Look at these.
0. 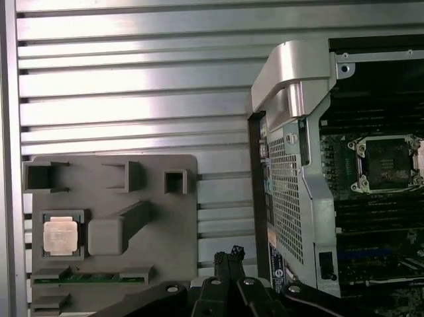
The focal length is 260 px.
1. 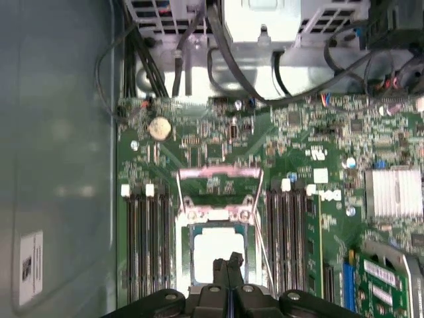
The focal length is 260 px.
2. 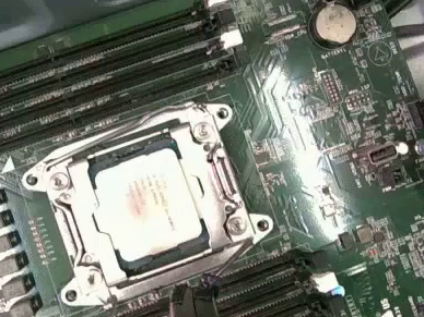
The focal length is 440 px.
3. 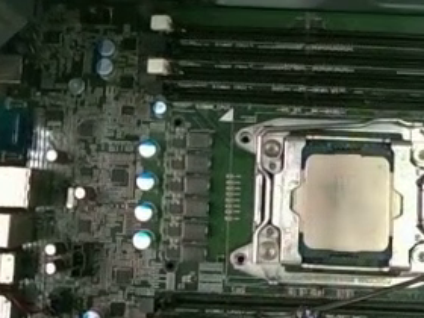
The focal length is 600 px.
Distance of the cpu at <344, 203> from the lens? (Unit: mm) 273mm
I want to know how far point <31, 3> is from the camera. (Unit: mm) 248mm
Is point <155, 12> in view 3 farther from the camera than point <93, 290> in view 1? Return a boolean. true
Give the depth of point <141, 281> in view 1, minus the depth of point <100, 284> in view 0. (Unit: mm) -115mm
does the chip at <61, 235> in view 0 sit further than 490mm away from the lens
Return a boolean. false
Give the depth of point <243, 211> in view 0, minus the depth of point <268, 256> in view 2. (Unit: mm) 148mm
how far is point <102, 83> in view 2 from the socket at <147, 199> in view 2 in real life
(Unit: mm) 59mm
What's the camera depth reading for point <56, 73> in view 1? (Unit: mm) 147mm
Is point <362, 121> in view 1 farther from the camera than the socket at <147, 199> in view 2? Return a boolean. true
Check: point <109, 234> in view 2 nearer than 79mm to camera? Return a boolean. false
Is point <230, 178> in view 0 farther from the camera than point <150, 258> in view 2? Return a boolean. true
